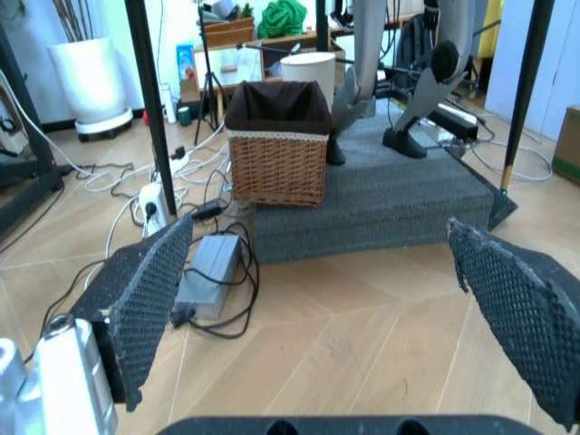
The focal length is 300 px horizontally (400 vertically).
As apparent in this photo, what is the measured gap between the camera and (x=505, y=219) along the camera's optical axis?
3.375 feet

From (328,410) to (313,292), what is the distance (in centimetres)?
29.2

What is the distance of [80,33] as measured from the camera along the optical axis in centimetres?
207.5

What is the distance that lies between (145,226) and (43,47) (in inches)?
79.84

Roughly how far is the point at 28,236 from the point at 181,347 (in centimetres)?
99.1

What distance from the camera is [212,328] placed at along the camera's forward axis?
80.0 centimetres

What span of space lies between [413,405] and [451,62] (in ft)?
2.620

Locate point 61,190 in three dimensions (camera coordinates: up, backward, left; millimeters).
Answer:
(103, -1575, 1231)

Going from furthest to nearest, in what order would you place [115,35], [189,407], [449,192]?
[115,35] → [449,192] → [189,407]

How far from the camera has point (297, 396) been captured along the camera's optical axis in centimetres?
64.7

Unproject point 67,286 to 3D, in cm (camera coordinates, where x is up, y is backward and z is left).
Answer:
(-18.0, -98.7, 75.1)

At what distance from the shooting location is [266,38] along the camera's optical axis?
2152 mm

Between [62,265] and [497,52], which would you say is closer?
[62,265]

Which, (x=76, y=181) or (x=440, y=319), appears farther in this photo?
(x=76, y=181)

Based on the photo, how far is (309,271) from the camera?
0.930 metres

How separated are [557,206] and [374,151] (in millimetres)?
666

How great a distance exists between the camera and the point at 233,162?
35.77 inches

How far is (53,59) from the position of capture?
6.345 feet

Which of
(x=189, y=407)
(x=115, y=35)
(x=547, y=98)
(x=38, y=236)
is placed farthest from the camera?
(x=115, y=35)

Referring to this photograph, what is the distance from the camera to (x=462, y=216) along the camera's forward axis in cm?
94.0

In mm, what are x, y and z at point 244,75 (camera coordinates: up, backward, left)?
(783, -2174, 325)

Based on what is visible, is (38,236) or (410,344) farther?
(38,236)

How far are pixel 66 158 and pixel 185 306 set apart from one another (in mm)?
1566
